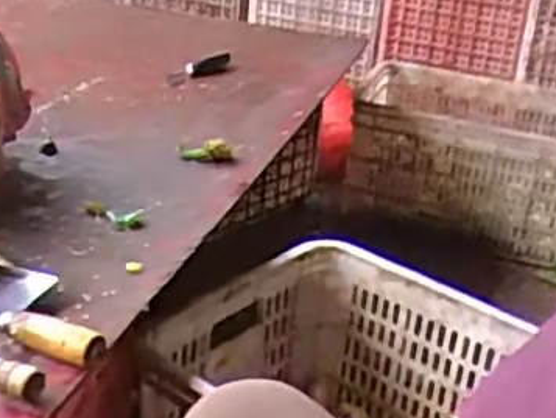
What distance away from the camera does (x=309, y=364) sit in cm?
118.0

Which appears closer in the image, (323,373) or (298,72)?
(323,373)

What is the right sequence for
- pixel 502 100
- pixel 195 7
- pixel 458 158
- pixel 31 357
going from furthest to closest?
pixel 195 7 → pixel 502 100 → pixel 458 158 → pixel 31 357

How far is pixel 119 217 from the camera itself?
0.967 meters

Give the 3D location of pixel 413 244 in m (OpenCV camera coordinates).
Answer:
(0.259, 0.067, 1.666)

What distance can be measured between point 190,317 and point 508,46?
3.878 ft

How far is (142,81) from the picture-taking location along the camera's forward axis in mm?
1327

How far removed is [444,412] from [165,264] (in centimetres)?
40.1

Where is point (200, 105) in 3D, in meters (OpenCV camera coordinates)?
(-0.117, -0.155, 1.301)

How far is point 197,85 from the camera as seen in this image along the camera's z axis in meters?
1.364

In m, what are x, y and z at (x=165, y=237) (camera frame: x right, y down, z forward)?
(-0.122, 0.031, 0.947)

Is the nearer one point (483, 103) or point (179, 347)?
point (179, 347)

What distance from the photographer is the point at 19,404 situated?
0.688 metres

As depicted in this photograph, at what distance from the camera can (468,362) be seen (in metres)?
1.020

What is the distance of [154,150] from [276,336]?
28.5 centimetres

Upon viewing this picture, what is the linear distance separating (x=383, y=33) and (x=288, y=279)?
3.379ft

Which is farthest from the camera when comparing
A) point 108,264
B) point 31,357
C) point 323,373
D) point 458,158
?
point 458,158

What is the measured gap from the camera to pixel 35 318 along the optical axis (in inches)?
29.33

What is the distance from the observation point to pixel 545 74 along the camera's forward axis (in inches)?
70.65

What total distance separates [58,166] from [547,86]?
1.108 m

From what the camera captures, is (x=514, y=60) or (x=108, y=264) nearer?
(x=108, y=264)

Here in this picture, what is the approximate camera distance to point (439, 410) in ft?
3.489

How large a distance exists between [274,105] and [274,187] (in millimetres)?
441
